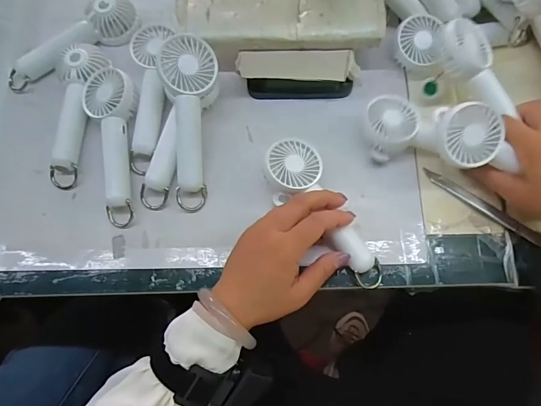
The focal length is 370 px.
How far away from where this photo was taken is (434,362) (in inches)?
20.12

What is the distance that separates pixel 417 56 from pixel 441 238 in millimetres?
195

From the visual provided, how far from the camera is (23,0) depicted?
51.4 cm

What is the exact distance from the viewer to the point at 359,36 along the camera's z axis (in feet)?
1.281

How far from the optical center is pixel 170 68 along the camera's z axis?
369mm

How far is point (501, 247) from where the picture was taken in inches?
14.08

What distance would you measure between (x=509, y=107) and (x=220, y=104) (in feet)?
0.962

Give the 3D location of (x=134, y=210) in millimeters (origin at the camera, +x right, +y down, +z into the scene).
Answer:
(-136, 8, 385)

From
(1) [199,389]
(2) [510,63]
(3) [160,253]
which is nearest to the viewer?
(1) [199,389]

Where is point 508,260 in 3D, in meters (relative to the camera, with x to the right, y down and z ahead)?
(0.233, 0.056, 0.354)

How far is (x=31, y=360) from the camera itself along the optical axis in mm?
539

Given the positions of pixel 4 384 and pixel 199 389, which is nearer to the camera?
pixel 199 389

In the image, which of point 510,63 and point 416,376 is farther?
point 416,376

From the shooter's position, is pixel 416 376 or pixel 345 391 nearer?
pixel 416 376

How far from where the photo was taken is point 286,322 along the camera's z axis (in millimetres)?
926

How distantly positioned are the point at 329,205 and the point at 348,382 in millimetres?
406

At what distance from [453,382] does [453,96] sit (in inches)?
14.40

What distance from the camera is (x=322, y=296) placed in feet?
3.188

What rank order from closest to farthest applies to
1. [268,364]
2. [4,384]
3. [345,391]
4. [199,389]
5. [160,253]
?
[199,389]
[268,364]
[160,253]
[4,384]
[345,391]

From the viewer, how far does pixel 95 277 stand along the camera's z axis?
0.372 m

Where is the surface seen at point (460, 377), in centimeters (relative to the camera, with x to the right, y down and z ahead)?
(25.2, 23.1, 47.4)

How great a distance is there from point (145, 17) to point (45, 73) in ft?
0.433

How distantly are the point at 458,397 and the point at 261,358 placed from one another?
307 mm
